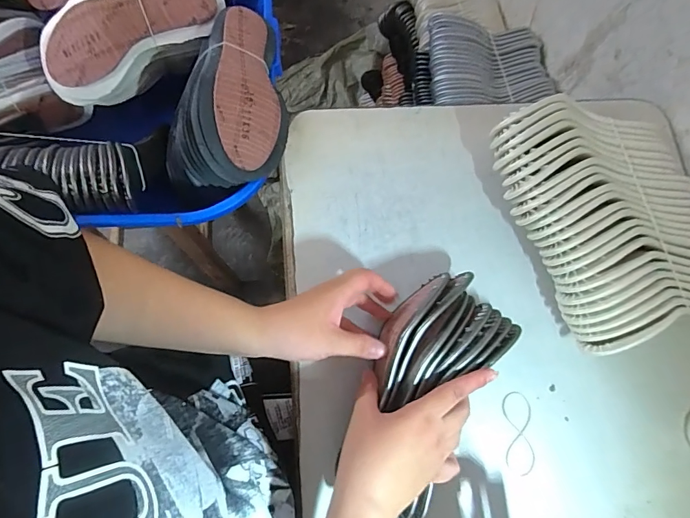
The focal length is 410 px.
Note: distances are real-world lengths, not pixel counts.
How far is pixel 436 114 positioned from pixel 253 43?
0.250 meters

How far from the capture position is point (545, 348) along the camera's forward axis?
464 mm

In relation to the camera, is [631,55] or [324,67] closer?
[631,55]

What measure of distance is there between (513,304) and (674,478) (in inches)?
9.47

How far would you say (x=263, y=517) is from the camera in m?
0.324

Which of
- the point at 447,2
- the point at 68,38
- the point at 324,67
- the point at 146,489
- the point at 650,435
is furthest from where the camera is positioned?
the point at 324,67

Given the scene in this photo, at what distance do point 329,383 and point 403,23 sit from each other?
85.9 centimetres

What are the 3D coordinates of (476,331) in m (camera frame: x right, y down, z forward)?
(0.126, 0.069, 0.393)

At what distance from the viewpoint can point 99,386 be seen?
0.759 feet

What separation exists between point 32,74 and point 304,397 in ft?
1.968

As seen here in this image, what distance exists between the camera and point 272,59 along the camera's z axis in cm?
53.5

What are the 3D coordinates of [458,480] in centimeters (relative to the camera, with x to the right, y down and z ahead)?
(12.0, 23.4, 43.2)

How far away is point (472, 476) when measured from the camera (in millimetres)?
431

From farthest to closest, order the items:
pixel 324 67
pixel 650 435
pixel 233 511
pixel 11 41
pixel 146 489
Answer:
pixel 324 67 → pixel 11 41 → pixel 650 435 → pixel 233 511 → pixel 146 489

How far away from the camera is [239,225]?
1.282 metres

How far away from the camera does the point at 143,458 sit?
0.220m

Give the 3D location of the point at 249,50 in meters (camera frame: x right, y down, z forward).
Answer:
(-0.121, -0.264, 0.517)

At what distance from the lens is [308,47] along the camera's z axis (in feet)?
4.805

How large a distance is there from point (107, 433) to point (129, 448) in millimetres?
14

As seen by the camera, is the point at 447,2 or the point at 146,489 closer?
the point at 146,489

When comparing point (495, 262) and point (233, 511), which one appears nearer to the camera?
point (233, 511)

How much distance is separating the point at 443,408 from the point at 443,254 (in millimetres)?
187

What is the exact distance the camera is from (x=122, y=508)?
194 mm
